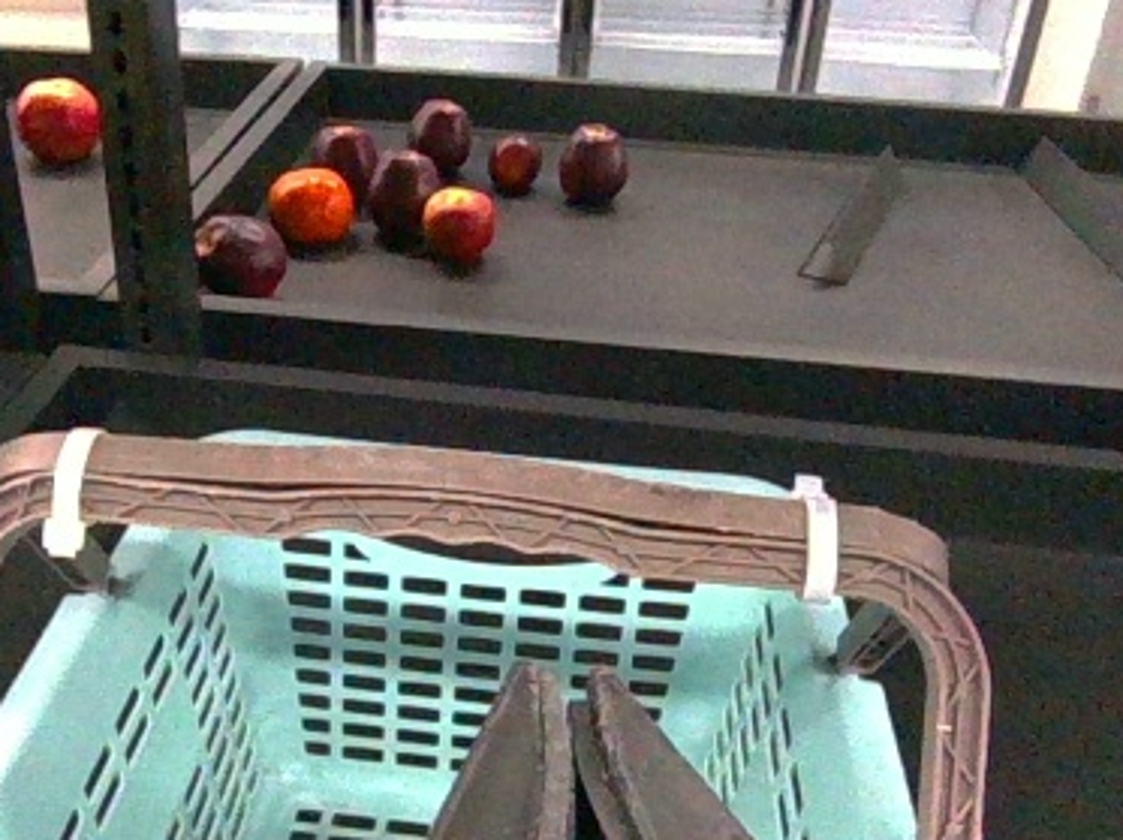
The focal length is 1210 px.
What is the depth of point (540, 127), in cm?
158.3
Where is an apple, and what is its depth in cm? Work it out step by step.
Position in the image: (462, 221)
Edge pixels: (459, 188), (459, 263)
Size in the image = 263 − 188 = 75 px
Actual size ≈ 7.6 cm
Depth = focal length × actual size / size in the image = 1210 × 7.6 / 75 = 122.6 cm
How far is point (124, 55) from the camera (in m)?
0.747
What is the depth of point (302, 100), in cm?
148.0
